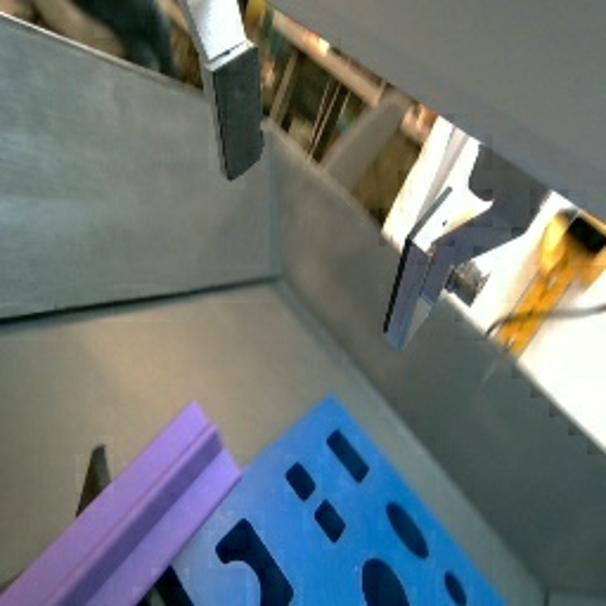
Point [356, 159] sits 129cm from the camera.
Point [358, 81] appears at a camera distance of 185cm.
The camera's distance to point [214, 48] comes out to 14cm.
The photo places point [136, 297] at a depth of 41cm.
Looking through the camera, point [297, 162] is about 63cm away.
